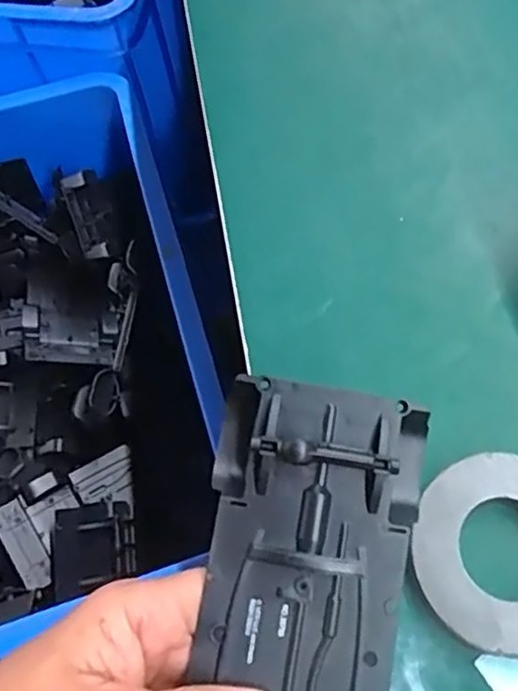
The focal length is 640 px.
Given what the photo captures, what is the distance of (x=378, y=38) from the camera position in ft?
1.34

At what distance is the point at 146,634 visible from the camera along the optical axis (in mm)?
227

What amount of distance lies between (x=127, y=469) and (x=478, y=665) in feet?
1.32

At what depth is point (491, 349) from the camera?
313 mm

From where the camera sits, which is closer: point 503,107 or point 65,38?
point 503,107

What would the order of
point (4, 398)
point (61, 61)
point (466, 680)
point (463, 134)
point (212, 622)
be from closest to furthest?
1. point (212, 622)
2. point (466, 680)
3. point (463, 134)
4. point (4, 398)
5. point (61, 61)

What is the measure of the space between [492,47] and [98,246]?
36.4cm

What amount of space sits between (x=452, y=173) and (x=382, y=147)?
0.144ft

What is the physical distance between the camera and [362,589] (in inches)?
8.97

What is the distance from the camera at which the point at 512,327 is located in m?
0.32

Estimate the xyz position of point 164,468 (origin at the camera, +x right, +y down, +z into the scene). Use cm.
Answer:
(-8.5, 11.1, 61.2)

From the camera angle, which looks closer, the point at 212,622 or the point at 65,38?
the point at 212,622

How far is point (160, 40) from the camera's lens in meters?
0.70

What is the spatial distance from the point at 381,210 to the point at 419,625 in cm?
20.8

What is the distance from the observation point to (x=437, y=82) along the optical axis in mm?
386

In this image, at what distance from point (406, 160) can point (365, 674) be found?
264 mm

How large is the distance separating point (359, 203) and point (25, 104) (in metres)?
0.43

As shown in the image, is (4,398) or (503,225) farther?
(4,398)

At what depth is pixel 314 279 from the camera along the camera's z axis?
34.2cm

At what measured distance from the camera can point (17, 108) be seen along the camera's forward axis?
64.1cm

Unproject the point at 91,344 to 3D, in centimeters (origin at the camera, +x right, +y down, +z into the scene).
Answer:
(-14.7, -0.3, 58.6)

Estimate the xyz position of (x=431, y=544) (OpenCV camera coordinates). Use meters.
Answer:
(0.071, 0.081, 0.266)

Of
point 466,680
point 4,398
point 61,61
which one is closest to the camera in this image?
point 466,680
